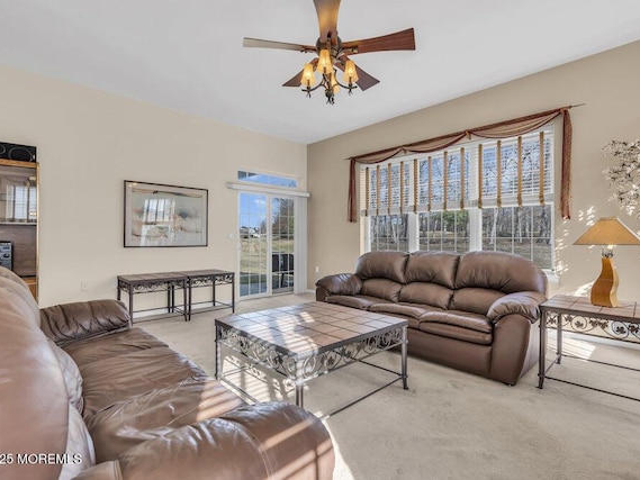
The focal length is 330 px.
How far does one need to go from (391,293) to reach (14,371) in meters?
3.56

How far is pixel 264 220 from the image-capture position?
20.9 feet

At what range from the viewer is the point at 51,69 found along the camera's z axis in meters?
3.96

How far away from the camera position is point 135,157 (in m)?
4.80

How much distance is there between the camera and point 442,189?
15.8ft

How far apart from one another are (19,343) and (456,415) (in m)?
2.27

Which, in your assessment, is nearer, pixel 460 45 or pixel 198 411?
pixel 198 411

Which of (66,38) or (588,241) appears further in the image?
(66,38)

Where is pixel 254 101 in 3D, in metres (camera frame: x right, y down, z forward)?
(-0.92, -1.95, 4.75)

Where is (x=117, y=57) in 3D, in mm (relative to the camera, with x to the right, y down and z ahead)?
(-2168, -1956, 3663)

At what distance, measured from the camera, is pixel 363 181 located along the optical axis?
19.2ft

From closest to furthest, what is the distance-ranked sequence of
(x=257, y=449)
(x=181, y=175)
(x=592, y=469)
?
(x=257, y=449) → (x=592, y=469) → (x=181, y=175)

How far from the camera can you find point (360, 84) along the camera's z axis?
2.96 m

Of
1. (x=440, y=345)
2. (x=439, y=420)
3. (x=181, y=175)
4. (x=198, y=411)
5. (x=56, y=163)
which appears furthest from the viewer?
(x=181, y=175)

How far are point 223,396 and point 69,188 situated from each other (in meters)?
4.14

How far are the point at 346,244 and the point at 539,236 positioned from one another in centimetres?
302

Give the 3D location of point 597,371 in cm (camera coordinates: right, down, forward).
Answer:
(239, 113, 280)

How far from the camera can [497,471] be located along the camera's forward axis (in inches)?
64.3

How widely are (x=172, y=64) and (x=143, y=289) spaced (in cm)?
290

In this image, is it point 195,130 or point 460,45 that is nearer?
point 460,45

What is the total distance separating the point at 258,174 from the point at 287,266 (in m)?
1.89

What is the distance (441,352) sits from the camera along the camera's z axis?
2.91m

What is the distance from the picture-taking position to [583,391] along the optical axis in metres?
2.44
